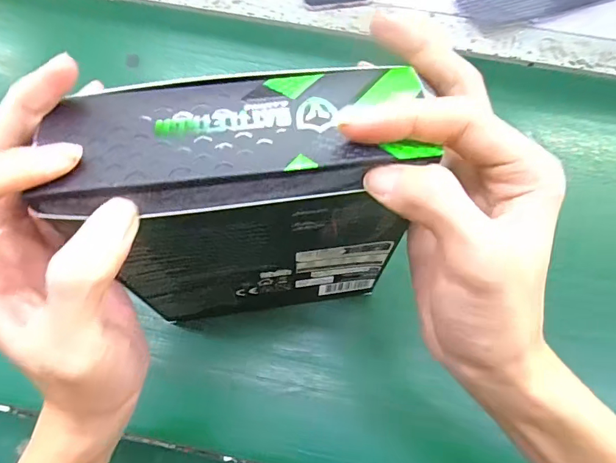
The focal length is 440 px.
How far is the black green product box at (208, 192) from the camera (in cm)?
24.9
